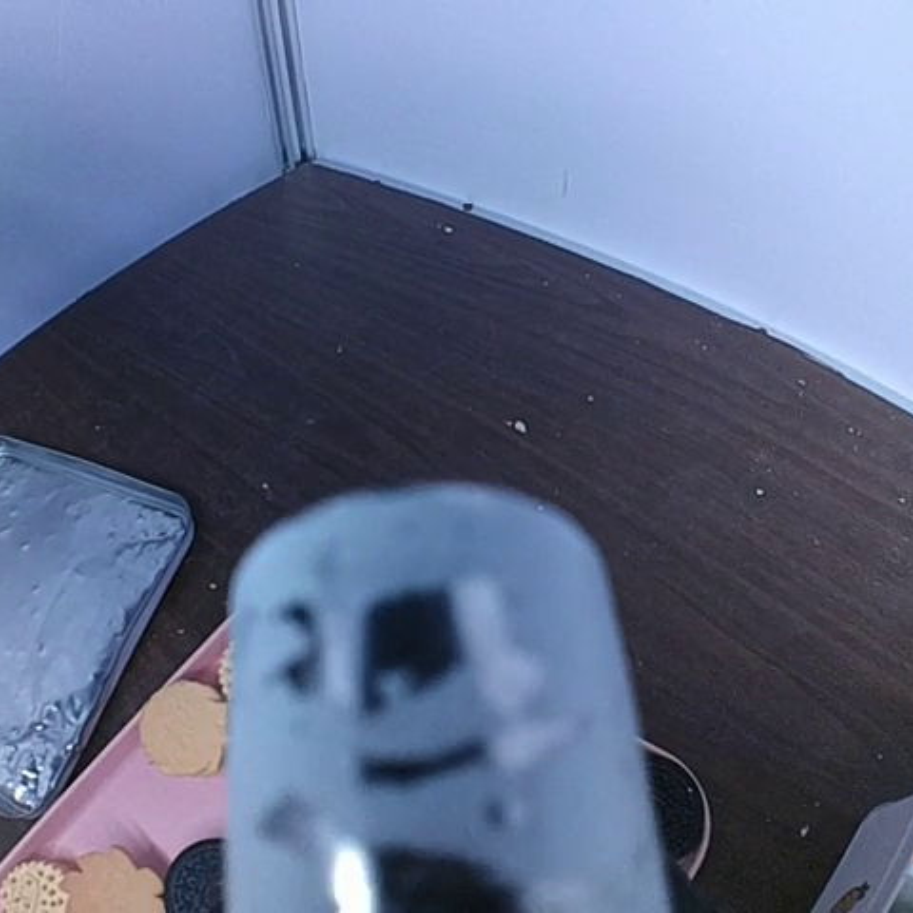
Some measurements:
Suppose the tan flower cookie near (33,889) gets nudged to the right in the picture; would it end up more centred? Yes
With pixel x growing to the right, is the round tan cookie near (185,714)'s x-coordinate smaller or larger than the gripper's in the camera image? Smaller
If the round tan cookie near (185,714) tows the tan flower cookie near (33,889) behind it, which way is the pair heading in the image, left or right? Right
